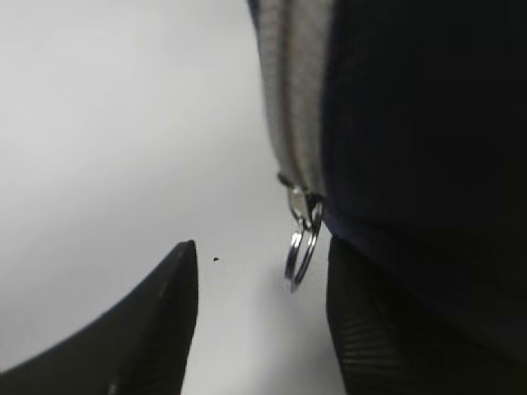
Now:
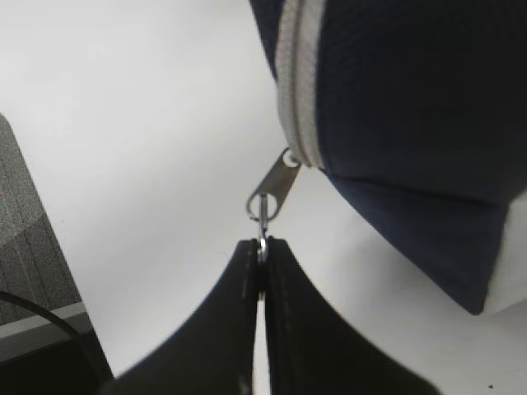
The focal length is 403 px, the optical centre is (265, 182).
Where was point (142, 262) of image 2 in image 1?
[75, 294]
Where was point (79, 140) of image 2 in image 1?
[33, 138]
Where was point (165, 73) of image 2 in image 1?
[145, 77]
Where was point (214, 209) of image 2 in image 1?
[174, 239]
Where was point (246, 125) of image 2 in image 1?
[227, 145]
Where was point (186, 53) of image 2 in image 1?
[172, 58]
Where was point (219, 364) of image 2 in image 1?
on the gripper
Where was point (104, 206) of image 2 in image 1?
[44, 218]
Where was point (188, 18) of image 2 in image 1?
[181, 22]
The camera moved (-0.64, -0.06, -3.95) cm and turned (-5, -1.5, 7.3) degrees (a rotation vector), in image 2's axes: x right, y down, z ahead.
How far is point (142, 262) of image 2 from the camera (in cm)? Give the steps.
Match in image 1: (75, 294)
Lens distortion: small
Without the rotation = (75, 294) rotated by (5, 1.5, -7.3) degrees = (105, 278)
Shift in x = 105 − 142 = -37 px
Pixels from centre = 105 − 265 = -160 px
Depth = (focal length × move right − pixels from centre × move ahead) / shift = (403 × (-0.64) − (-160) × (-3.95)) / (-37) = (-257.92 − 632) / (-37) = -889.92 / (-37) = 24.1 cm
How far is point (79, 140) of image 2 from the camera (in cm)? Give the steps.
Match in image 1: (33, 138)
Lens distortion: small
Without the rotation = (33, 138) rotated by (5, 1.5, -7.3) degrees = (39, 132)
Shift in x = 39 − 79 = -40 px
Pixels from centre = 39 − 265 = -226 px
Depth = (focal length × move right − pixels from centre × move ahead) / shift = (403 × (-0.64) − (-226) × (-3.95)) / (-40) = (-257.92 − 892.7) / (-40) = -1150.62 / (-40) = 28.8 cm
